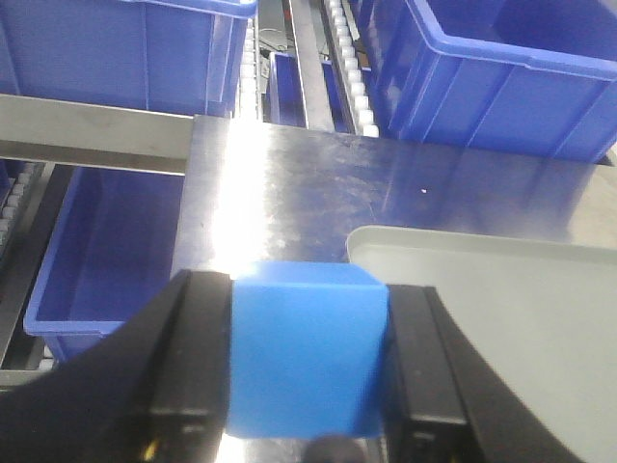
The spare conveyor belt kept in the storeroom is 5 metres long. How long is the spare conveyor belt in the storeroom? 5 metres
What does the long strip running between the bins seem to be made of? It seems to be made of shiny metal.
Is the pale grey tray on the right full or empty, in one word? Empty
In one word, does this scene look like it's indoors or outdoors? Indoors
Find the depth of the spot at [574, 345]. Approx. 38.8 cm.
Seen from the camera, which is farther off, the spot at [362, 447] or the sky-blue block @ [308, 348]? The spot at [362, 447].
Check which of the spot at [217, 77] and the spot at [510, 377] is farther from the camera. The spot at [217, 77].
